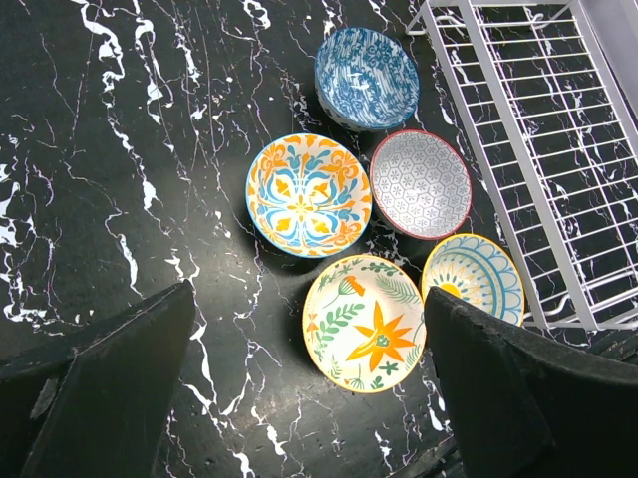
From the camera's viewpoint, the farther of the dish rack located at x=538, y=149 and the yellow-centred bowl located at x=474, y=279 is the dish rack.
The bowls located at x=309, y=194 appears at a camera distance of 41.0 centimeters.
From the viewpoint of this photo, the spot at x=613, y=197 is 55.4 centimeters away.
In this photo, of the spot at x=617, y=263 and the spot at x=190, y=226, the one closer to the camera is the spot at x=190, y=226.
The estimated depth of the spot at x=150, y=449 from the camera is 10.7 centimeters.
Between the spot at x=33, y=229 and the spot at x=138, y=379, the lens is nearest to the spot at x=138, y=379.
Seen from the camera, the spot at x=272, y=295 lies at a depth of 38.8 centimeters.
